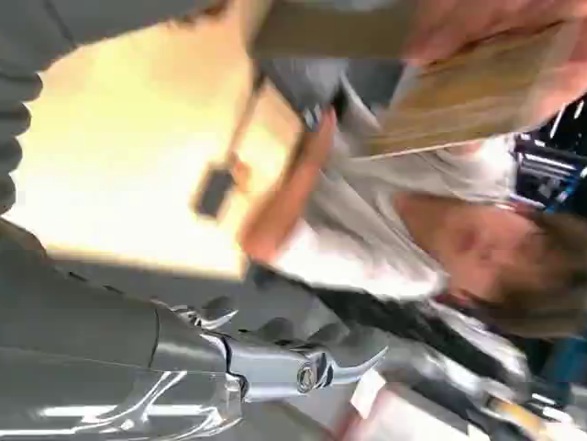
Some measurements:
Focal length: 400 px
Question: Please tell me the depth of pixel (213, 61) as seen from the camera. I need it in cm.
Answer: 49.0cm or so.

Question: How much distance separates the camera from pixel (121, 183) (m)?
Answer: I'd estimate 0.454m.

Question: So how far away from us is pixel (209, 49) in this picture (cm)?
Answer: 47.7cm or so.

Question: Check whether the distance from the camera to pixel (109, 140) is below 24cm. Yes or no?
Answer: No.

